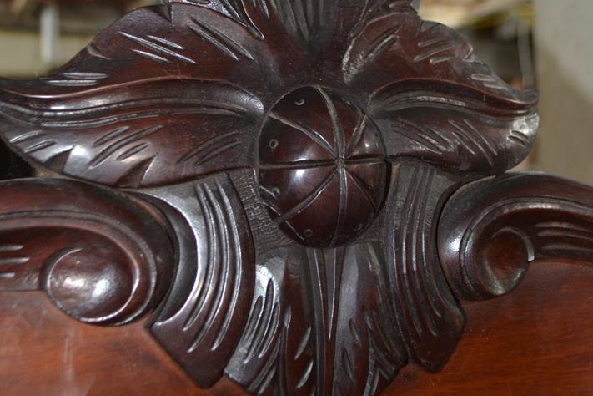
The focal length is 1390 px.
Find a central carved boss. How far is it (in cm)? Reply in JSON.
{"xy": [320, 168], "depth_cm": 60.1}
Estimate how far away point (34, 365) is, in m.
0.58
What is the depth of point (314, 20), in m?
0.62
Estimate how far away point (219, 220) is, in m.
0.60
